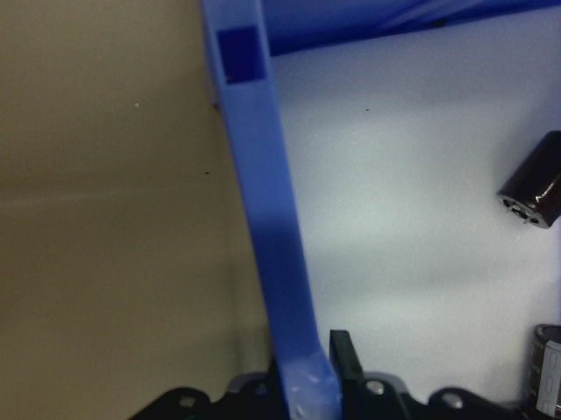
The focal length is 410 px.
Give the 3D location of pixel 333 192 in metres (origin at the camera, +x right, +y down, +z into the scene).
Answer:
(0.026, -0.009, 0.211)

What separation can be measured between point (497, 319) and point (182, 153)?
8.36 inches

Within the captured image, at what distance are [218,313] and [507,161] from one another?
0.189m

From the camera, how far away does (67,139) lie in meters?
0.207

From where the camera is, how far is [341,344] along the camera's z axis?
144 millimetres

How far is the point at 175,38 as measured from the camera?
0.204 m

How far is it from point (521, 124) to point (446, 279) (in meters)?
0.096

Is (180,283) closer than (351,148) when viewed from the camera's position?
No

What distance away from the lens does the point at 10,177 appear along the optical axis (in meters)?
0.208

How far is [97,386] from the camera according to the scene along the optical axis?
0.244 metres

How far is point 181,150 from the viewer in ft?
0.715

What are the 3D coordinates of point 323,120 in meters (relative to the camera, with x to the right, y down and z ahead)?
(0.020, -0.045, 0.203)

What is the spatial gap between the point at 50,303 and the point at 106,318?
31 millimetres

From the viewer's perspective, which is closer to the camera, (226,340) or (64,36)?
(64,36)

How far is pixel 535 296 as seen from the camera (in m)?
0.249

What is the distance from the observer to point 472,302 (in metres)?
0.243

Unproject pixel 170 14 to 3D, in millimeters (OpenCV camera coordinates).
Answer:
(-56, -97, 201)

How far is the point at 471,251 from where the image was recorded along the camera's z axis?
0.769ft

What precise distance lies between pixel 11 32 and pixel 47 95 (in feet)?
0.103

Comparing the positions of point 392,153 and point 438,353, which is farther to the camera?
point 438,353

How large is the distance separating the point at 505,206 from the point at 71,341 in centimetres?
26.1
